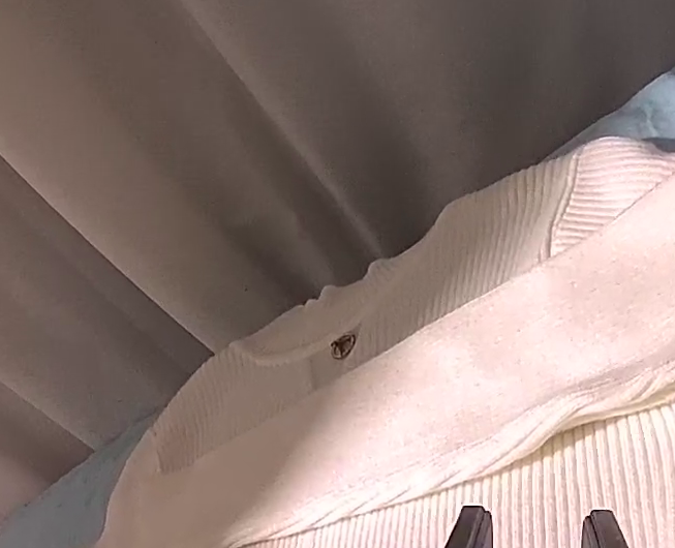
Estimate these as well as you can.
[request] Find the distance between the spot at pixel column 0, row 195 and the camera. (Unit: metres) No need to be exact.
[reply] 0.54
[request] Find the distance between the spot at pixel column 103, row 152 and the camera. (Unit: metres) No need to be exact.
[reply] 0.51
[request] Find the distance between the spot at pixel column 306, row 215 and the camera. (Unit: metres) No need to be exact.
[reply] 0.56
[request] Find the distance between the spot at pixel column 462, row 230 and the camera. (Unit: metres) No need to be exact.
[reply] 0.40
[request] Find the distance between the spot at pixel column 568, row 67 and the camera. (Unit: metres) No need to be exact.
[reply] 0.48
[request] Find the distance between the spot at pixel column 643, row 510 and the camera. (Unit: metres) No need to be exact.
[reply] 0.21
